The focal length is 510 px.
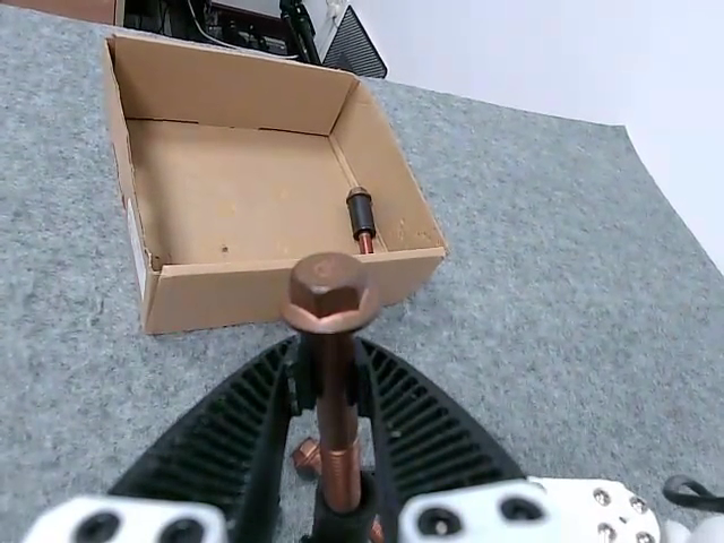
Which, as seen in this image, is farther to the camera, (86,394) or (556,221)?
(556,221)

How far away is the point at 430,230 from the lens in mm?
353

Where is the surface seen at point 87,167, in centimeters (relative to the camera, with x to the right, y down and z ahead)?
(-18.3, -6.7, 36.1)

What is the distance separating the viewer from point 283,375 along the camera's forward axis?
0.11 meters

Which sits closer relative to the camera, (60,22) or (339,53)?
(60,22)

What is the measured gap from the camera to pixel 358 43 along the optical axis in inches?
44.91

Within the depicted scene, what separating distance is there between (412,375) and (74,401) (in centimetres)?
22.9

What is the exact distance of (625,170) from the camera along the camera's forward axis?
0.65 meters

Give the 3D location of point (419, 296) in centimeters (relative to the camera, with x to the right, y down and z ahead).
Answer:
(5.5, 2.6, 39.9)

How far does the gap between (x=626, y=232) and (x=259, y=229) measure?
40.6 cm

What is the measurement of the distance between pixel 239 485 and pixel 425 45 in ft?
3.28

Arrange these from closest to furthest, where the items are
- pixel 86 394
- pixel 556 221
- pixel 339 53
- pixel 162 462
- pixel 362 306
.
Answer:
pixel 162 462 < pixel 362 306 < pixel 86 394 < pixel 556 221 < pixel 339 53

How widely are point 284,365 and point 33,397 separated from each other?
0.21 metres

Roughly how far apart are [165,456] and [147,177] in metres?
0.32

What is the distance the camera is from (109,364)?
0.28 m

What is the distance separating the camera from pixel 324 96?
0.43 metres

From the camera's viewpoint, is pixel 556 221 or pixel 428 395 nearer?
pixel 428 395

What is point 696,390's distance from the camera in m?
0.44

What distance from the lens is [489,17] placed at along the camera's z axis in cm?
83.7

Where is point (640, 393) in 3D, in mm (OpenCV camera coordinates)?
(235, 105, 415)

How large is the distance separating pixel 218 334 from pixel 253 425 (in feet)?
0.75

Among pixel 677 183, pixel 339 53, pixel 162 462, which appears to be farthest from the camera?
pixel 339 53

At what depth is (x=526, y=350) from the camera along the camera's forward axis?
1.320 feet
